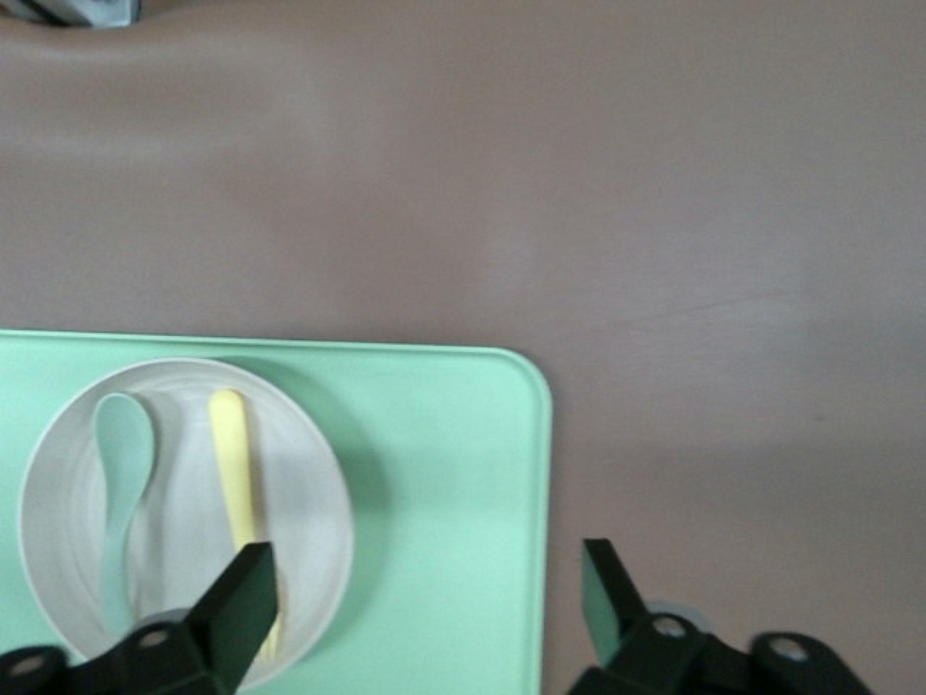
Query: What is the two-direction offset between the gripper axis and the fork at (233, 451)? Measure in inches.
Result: The in-plane displacement from the gripper axis to the fork at (233, 451) amounts to 5.0 inches to the left and 0.8 inches down.
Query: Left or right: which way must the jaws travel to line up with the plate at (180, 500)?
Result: Left, judging by the image.
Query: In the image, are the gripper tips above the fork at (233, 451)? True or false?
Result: False.
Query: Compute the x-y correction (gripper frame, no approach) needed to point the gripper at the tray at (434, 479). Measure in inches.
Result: The alignment correction needed for the tray at (434, 479) in the gripper frame is 0.3 inches to the left and 1.5 inches down.
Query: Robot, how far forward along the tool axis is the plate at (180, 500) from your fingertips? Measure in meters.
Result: 0.175 meters or so.
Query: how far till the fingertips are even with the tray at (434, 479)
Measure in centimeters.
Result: Approximately 16.7 centimeters.
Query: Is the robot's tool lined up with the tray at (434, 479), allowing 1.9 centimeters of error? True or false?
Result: False.
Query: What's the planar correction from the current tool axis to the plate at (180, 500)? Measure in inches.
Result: Shift 6.4 inches to the left and 2.1 inches down.
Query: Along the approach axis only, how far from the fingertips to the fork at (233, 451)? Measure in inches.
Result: Around 6.7 inches forward.
